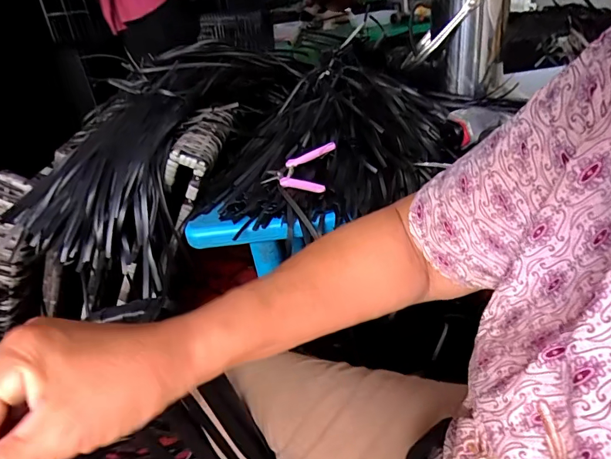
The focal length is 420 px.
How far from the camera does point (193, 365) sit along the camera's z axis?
23.5cm

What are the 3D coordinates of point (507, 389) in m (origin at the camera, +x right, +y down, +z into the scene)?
(0.113, 0.089, 0.236)

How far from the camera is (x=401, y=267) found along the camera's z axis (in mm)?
335

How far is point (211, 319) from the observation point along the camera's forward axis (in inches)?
9.87

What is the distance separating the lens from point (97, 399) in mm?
204

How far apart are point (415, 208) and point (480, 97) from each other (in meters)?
0.68

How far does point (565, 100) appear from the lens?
0.22 m

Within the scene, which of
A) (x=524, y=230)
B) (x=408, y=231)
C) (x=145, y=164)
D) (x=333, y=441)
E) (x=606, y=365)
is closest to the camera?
(x=606, y=365)

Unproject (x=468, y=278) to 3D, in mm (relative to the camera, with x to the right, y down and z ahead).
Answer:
(126, 38, 324)

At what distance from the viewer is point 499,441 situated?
0.23m

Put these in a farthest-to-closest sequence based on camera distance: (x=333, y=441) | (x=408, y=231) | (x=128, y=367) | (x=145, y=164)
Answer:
(x=145, y=164)
(x=333, y=441)
(x=408, y=231)
(x=128, y=367)

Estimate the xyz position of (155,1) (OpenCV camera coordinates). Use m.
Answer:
(-0.501, -0.763, 1.392)

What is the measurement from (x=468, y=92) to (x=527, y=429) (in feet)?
2.64

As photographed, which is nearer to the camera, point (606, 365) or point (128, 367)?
point (606, 365)

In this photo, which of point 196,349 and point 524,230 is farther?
point 524,230

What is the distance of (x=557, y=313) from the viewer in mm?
238

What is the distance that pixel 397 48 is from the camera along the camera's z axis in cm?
116.5

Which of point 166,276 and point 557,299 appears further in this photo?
point 166,276

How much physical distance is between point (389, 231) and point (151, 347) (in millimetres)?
196

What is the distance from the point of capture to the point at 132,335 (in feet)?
0.75

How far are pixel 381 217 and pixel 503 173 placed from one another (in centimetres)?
11.7

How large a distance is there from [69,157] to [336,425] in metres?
0.67

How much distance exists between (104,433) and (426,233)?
241 millimetres
